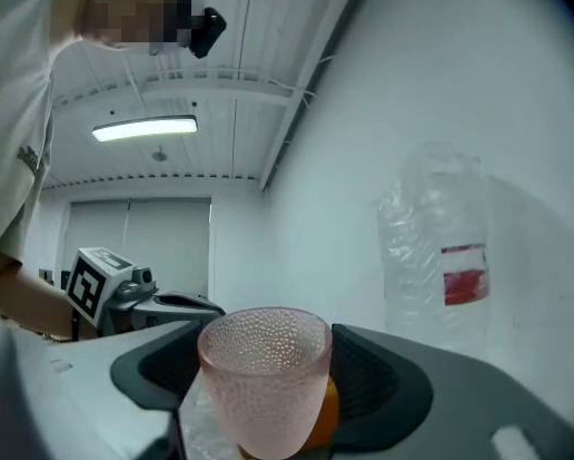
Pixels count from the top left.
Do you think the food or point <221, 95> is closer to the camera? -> no food in view
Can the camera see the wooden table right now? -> nope
